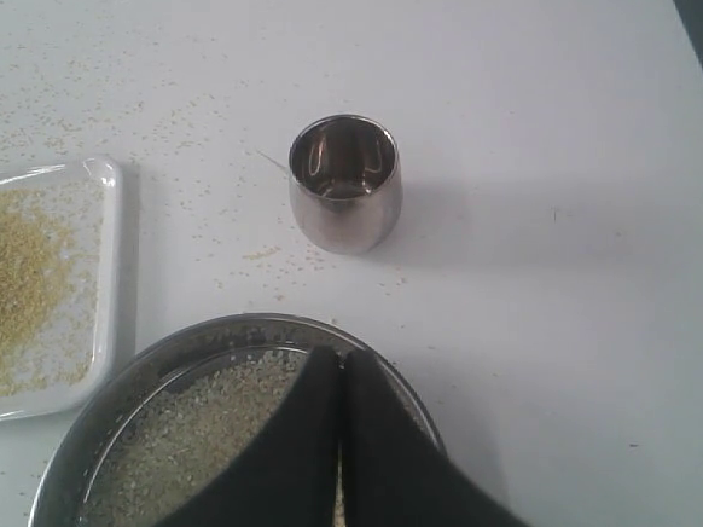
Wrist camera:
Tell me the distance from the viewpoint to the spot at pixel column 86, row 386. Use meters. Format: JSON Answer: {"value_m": 0.379}
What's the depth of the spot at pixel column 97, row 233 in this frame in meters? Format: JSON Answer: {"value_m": 0.436}
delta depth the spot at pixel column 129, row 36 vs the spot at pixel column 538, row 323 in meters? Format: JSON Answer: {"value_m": 0.156}
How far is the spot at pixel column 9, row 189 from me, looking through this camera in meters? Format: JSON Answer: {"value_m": 0.460}
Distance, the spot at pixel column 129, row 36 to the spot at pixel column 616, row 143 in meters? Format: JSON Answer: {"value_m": 0.429}
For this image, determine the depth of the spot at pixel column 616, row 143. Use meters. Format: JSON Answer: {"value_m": 0.449}
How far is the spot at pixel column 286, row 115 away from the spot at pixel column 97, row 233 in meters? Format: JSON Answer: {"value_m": 0.173}
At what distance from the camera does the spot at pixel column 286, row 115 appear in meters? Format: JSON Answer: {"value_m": 0.483}
